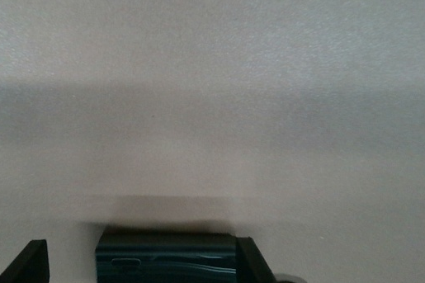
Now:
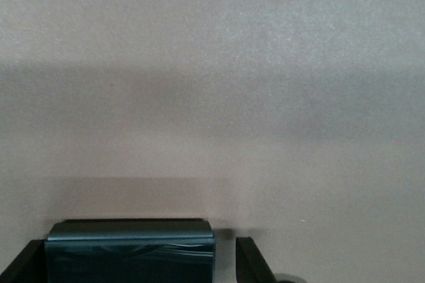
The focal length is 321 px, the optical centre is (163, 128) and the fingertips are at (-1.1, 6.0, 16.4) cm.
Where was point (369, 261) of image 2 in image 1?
[373, 265]
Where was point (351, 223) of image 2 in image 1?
[356, 229]
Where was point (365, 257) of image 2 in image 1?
[369, 261]
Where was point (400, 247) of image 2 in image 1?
[403, 253]
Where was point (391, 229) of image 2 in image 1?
[394, 235]
